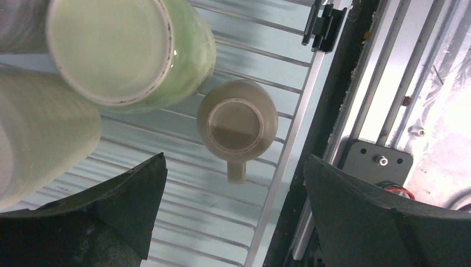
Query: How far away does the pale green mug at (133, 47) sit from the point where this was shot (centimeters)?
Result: about 12.7 centimeters
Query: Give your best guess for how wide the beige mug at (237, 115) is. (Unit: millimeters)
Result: about 57 millimeters
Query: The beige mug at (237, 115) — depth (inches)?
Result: about 6.5 inches
